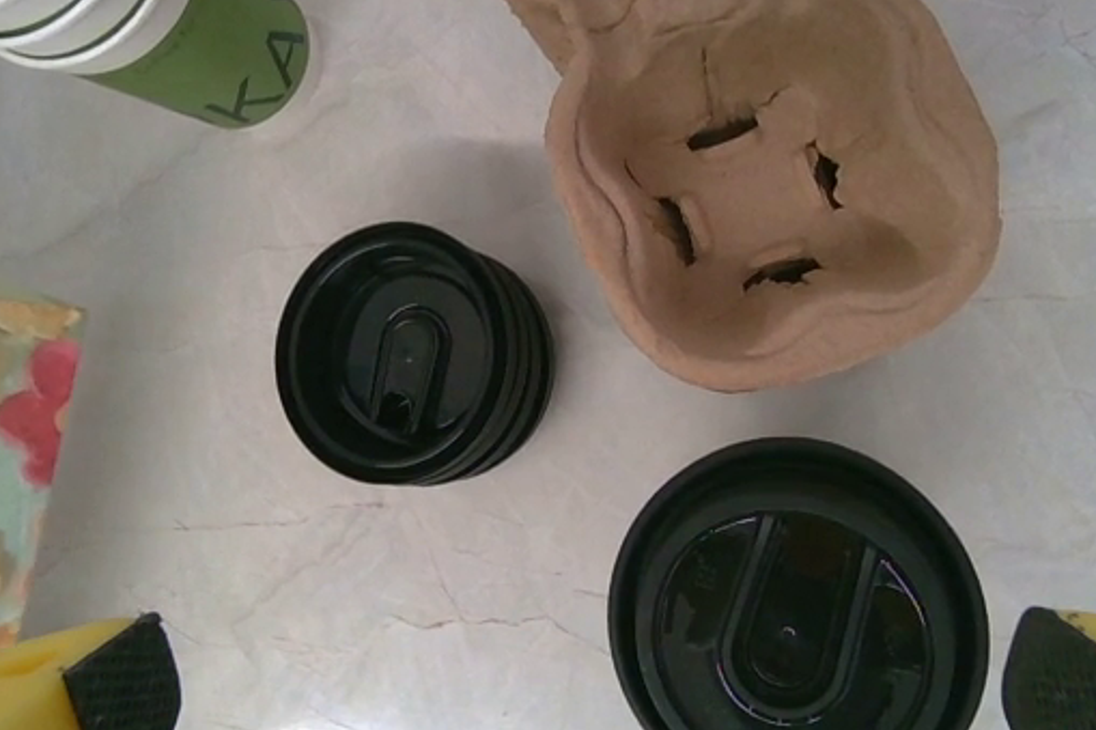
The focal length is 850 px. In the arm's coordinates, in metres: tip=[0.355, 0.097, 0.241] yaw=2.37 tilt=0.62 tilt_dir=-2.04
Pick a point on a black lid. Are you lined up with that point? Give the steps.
Black lid: at (797, 616)
Where the gripper would land if it went straight down: (687, 545)
Offset right in the picture ~ 0.025 m
Offset up in the picture ~ -0.017 m
Picture right, in the arm's axes = (cos(yaw), sin(yaw)) = (cos(2.37), sin(2.37)) = (-0.717, 0.697)
Picture up, in the arm's axes = (-sin(yaw), cos(yaw)) = (-0.697, -0.717)
Move = offset right * picture right + offset up * picture up = 0.025 * (-0.717, 0.697) + (-0.017) * (-0.697, -0.717) = (-0.006, 0.030) m
Target = tip + move = (0.355, 0.097) + (-0.006, 0.030) = (0.349, 0.127) m
Distance to move = sqrt((-0.006)**2 + 0.030**2) = 0.031 m
Lined up (within 0.02 m)? 0.031 >= 0.02, so no
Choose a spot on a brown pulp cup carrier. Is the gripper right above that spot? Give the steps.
Brown pulp cup carrier: at (774, 149)
Where the gripper would land if it went straight down: (687, 545)
Offset right in the picture ~ 0.025 m
Offset up in the picture ~ 0.112 m
Picture right, in the arm's axes = (cos(yaw), sin(yaw)) = (cos(2.37), sin(2.37)) = (-0.717, 0.697)
Picture up, in the arm's axes = (-sin(yaw), cos(yaw)) = (-0.697, -0.717)
Move = offset right * picture right + offset up * picture up = 0.025 * (-0.717, 0.697) + 0.112 * (-0.697, -0.717) = (-0.096, -0.063) m
Target = tip + move = (0.355, 0.097) + (-0.096, -0.063) = (0.259, 0.034) m
Distance to move = sqrt((-0.096)**2 + (-0.063)**2) = 0.115 m
Lined up (within 0.02 m)? 0.115 >= 0.02, so no
